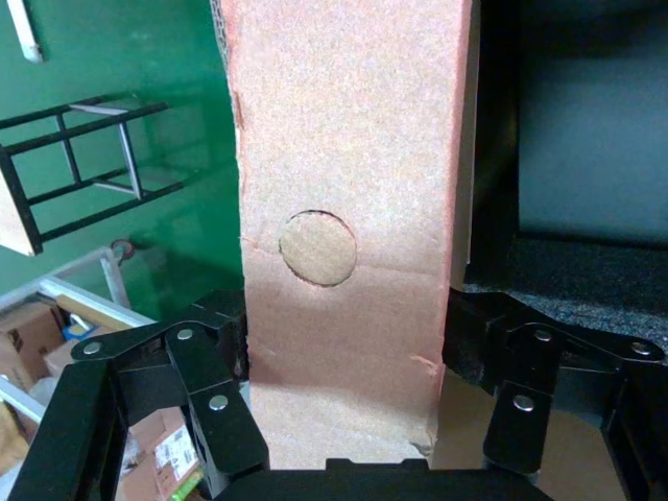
pixel (633,111) camera depth: 0.36 m.
pixel (98,62) ↔ pixel (580,143) distance: 1.52 m.
closer to camera (pixel (172,227) vs pixel (177,34)): Pixel (177,34).
